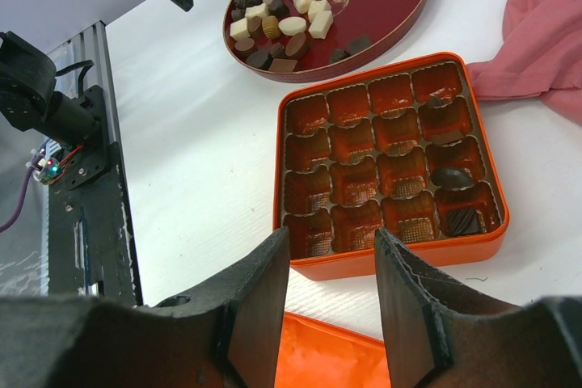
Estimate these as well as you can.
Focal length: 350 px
(1) you're the gripper. is the orange tin located at column 368, row 137 less than 10 inches from your fingertips?
(a) No
(b) Yes
Solution: b
(2) Sighting down the gripper, is the round dark-red plate located at column 380, row 19 within 2 inches of that line?
(a) Yes
(b) No
Solution: b
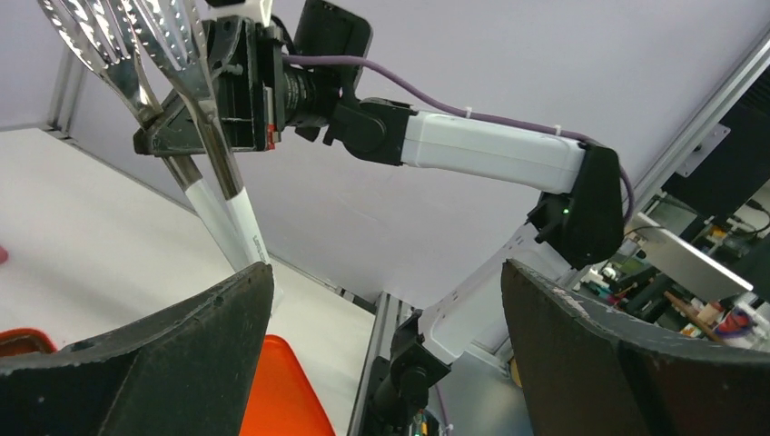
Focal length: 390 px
(3) you're the gripper. is the orange lid located at column 284, row 411 less than 28 inches from your fingertips?
(a) Yes
(b) No
Solution: a
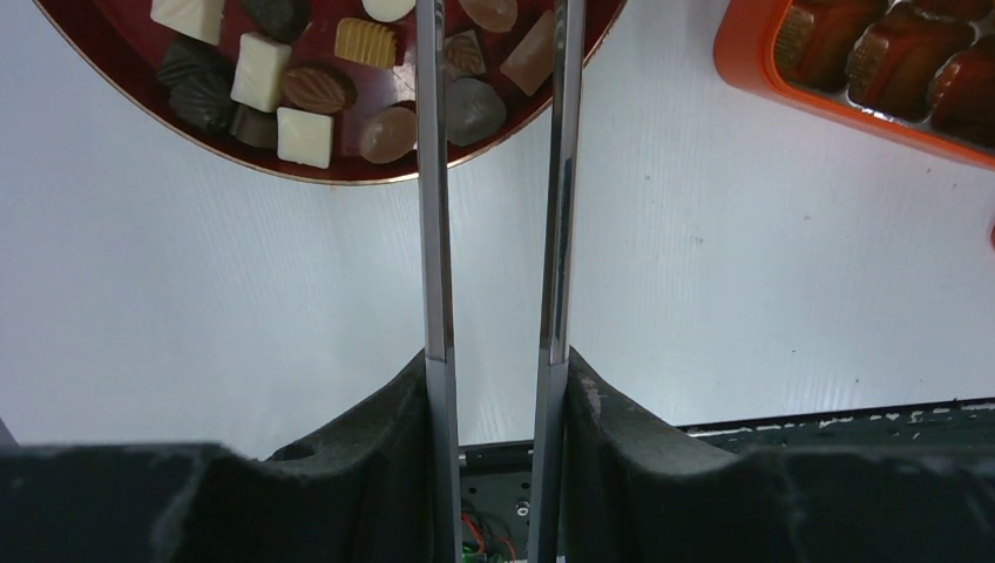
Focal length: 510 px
(4) you're the gripper. is the orange tin located at column 755, row 43 less than 9.6 inches from your fingertips?
(a) Yes
(b) No
Solution: a
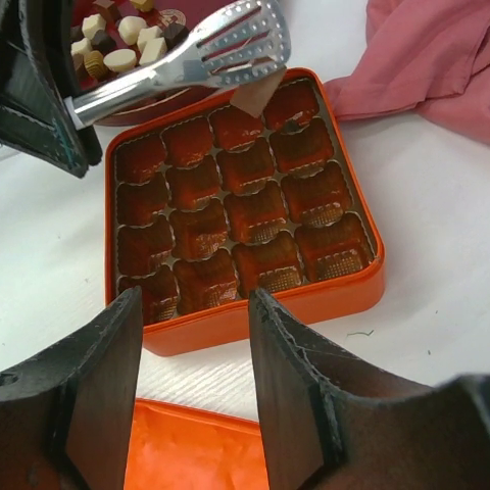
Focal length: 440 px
(5) you're the gripper. is the orange tin located at column 238, row 214 less than 3.5 inches from your fingertips?
(a) No
(b) Yes
Solution: a
